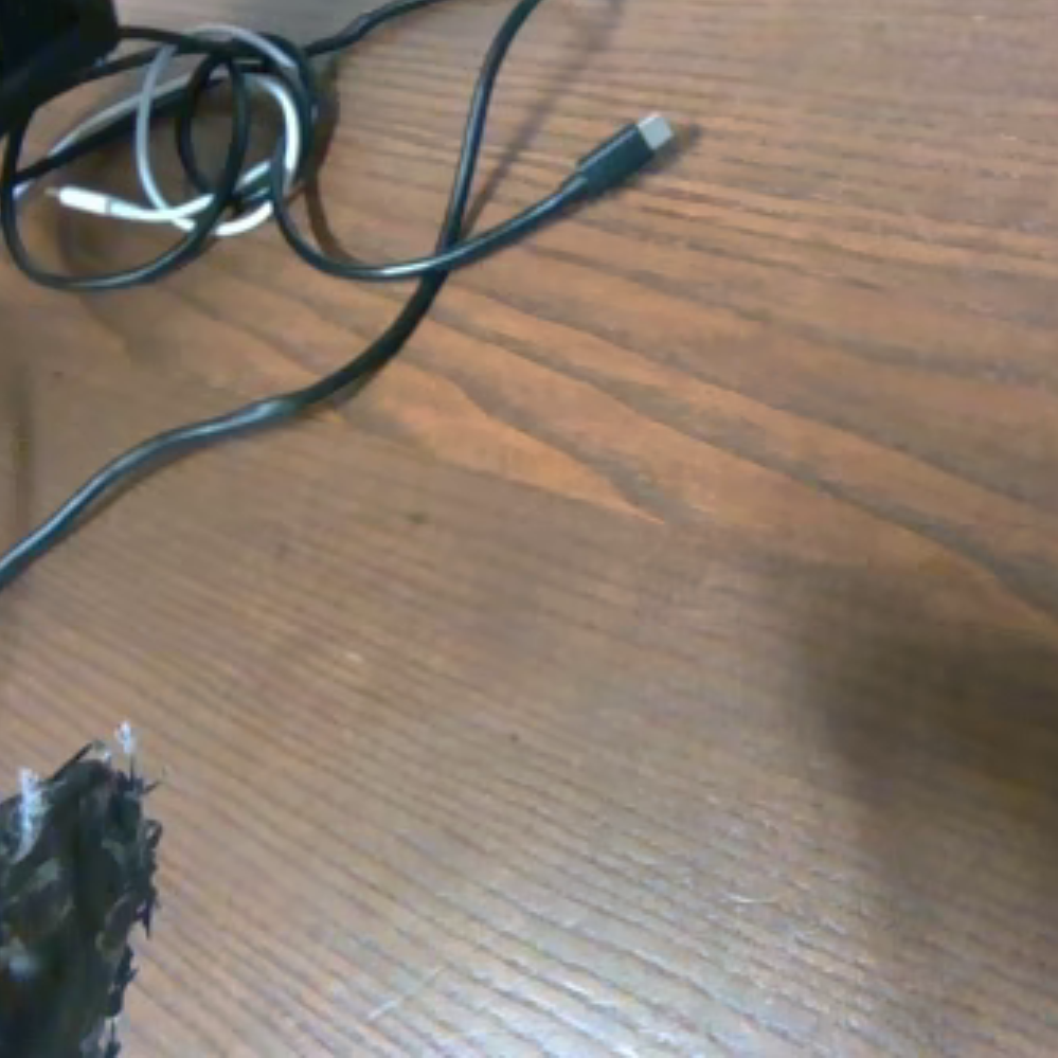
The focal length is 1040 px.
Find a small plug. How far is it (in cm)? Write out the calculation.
Pixel: (643, 138)
Edge pixels: (586, 183), (666, 121)
Size in pixels = √((666 - 586)² + (183 - 121)²) = 101 px
Real size ≈ 2.7 cm
Depth = focal length × real size / size in pixels = 1040 × 2.7 / 101 = 27.8 cm
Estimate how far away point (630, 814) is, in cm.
20.4
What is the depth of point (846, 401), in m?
0.227
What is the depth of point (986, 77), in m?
0.252
